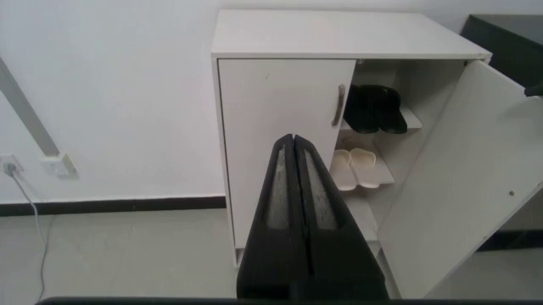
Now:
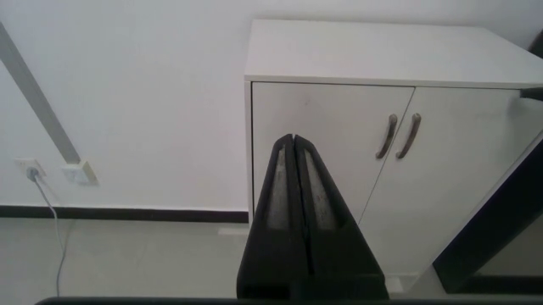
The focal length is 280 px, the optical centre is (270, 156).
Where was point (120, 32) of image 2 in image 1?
[95, 24]
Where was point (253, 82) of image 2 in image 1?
[219, 59]
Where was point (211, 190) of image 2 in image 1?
[190, 176]
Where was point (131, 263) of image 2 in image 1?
[115, 251]
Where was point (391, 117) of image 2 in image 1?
[340, 87]
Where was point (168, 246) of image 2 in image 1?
[151, 234]
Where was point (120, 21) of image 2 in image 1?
[95, 14]
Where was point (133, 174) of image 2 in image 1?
[113, 164]
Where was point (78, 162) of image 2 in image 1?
[57, 154]
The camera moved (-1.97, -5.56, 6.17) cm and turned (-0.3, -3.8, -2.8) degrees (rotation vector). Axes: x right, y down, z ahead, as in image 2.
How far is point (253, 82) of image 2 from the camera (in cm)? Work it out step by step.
Same point in image 1: (219, 59)
Lens distortion: small
With the camera's turn undone = (219, 59) rotated by (0.3, 3.8, 2.8) degrees = (243, 56)
Parallax in y = 56 - 82 = -26 px
Pixels from centre = 56 - 156 = -100 px
Depth = (focal length × move down - pixels from centre × move ahead) / parallax = (280 × (-5.56) - (-100) × 6.17) / (-26) = (-1556.8 - (-617)) / (-26) = -939.8 / (-26) = 36.1 cm
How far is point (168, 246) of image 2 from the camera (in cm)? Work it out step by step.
Same point in image 1: (151, 234)
Lens distortion: small
With the camera's turn undone = (151, 234) rotated by (0.3, 3.8, 2.8) degrees = (169, 225)
Parallax in y = 225 - 246 = -21 px
Pixels from centre = 225 - 156 = 69 px
Depth = (focal length × move down - pixels from centre × move ahead) / parallax = (280 × (-5.56) - 69 × 6.17) / (-21) = (-1556.8 - 425.73) / (-21) = -1982.53 / (-21) = 94.4 cm
